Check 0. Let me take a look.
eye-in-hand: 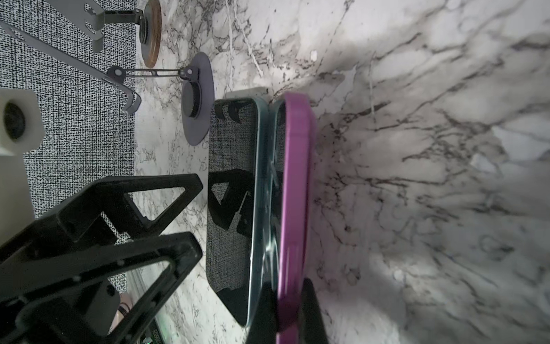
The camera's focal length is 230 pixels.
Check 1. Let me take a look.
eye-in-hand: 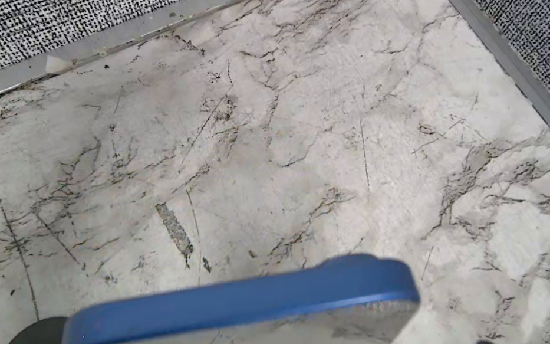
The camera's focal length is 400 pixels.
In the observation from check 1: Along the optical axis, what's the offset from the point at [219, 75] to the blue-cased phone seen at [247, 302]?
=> Roughly -23.9 centimetres
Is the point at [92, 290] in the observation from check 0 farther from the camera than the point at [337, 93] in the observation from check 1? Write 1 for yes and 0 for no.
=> 0
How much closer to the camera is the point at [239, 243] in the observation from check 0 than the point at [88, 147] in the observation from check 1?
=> 12.7 centimetres
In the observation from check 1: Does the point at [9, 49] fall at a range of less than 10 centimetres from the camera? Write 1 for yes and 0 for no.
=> 0
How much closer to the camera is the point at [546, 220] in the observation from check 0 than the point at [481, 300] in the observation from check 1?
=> 20.7 centimetres
